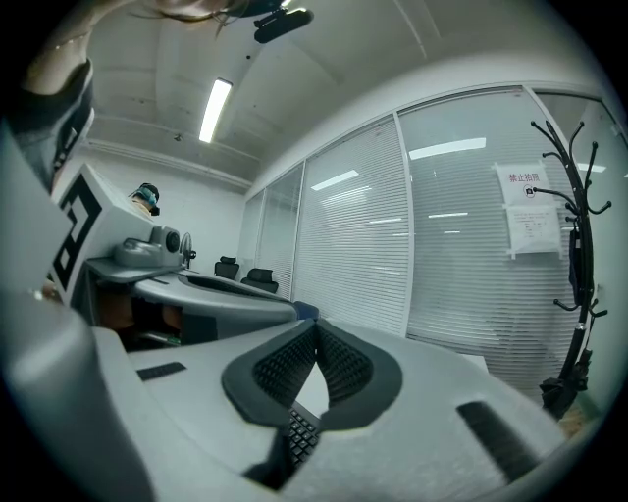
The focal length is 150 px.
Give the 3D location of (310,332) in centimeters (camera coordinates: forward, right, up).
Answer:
(9.5, -0.4, -6.1)

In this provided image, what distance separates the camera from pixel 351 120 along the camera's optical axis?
1190 millimetres

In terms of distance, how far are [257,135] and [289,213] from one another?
2.456 m

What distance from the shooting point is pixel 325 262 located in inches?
48.19

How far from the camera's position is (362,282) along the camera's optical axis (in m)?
0.951

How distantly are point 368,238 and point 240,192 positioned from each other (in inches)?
141.04

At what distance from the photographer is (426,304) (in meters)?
0.654

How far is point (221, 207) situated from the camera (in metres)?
3.088

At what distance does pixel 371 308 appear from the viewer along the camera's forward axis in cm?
87.4

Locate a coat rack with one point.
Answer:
[574, 285]

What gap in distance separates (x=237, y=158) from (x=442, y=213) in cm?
410.4

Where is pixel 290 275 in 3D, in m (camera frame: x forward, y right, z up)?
(1.536, -0.263, -0.308)

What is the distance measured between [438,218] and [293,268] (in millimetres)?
1296

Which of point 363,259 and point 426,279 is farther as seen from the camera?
point 363,259

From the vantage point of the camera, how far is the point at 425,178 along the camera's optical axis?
72.3 centimetres

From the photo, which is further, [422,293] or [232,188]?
[232,188]

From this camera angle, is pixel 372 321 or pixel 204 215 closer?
pixel 372 321

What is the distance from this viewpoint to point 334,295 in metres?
1.107
